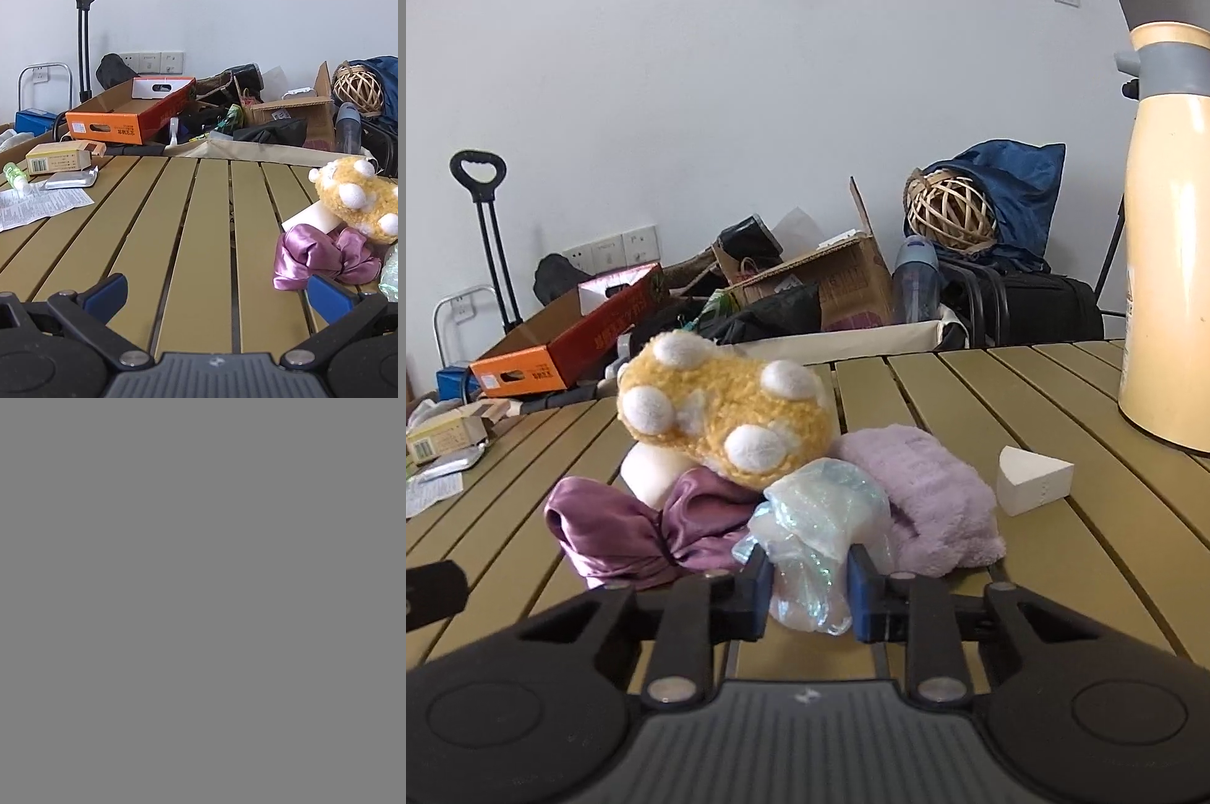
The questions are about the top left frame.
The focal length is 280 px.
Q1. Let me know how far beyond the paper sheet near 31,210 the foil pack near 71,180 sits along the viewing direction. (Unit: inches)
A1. approx. 3.2 in

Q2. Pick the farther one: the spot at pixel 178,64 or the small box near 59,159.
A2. the spot at pixel 178,64

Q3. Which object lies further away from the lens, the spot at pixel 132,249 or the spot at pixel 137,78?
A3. the spot at pixel 137,78

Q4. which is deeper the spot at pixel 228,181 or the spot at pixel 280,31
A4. the spot at pixel 280,31

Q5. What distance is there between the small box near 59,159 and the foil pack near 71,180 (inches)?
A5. approx. 2.9 in

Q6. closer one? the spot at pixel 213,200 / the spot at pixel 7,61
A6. the spot at pixel 213,200

